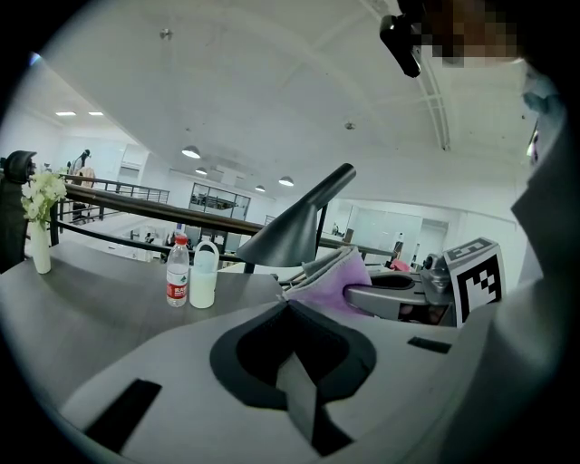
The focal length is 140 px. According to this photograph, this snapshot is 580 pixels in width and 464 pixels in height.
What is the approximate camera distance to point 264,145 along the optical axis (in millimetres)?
3797

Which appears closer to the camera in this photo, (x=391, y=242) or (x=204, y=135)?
(x=204, y=135)

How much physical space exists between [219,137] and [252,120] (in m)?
1.375

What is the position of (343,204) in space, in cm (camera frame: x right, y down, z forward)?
(210.6, -107.7, 508.3)

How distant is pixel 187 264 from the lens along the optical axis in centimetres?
33.6

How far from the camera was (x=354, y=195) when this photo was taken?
3726 millimetres

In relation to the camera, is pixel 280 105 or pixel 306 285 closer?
pixel 306 285

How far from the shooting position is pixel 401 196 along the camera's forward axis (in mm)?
2754

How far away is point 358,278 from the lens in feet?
0.536

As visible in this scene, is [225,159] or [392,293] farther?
[225,159]

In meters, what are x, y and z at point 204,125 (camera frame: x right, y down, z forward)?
(-2.397, -2.979, 2.862)

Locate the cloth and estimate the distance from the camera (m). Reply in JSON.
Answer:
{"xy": [332, 278], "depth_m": 0.162}

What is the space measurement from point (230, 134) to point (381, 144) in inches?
162.63

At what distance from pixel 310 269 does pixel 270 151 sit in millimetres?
4770

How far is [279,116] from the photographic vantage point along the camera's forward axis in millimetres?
2622

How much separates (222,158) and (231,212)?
8.462ft

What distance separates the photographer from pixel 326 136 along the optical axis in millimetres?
2996

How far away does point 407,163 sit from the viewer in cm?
251.9

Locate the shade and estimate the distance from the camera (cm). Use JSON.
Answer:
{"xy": [294, 234], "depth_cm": 23.0}
